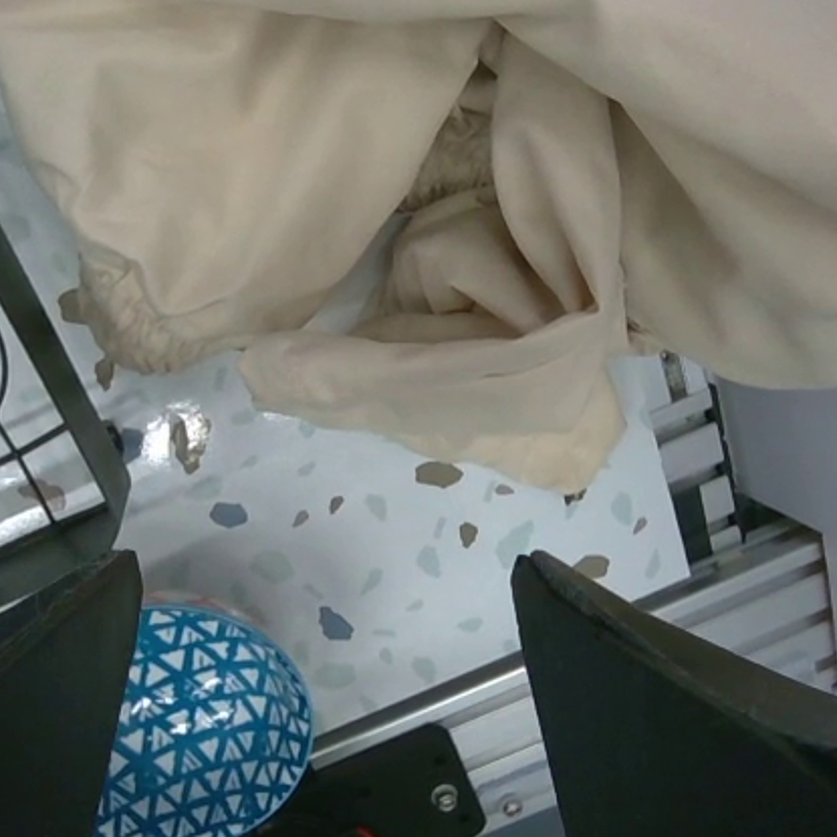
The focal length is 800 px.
**fingertips—the beige cloth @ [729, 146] distance? (Unit: m)**
0.127

**Does the blue-white patterned bowl @ [218, 727] sit on the left-hand side of the gripper in this picture? (Y/N)**
Y

**how far do I still have to push forward to be even with the blue-white patterned bowl @ [218, 727]
(Unit: m)**
0.057

